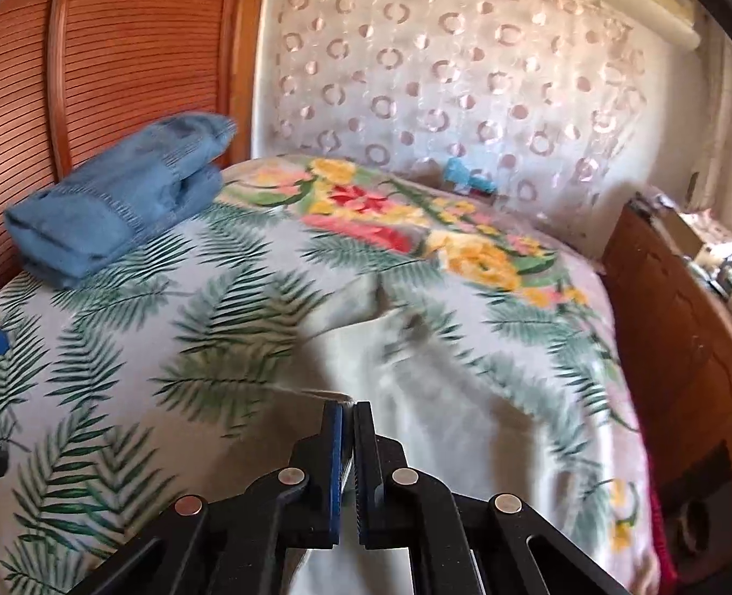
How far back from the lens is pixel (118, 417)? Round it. 14 cm
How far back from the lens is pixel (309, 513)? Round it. 7 cm
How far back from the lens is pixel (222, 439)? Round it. 15 cm
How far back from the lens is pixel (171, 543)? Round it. 5 cm
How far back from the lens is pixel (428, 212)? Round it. 109 cm
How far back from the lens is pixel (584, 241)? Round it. 188 cm
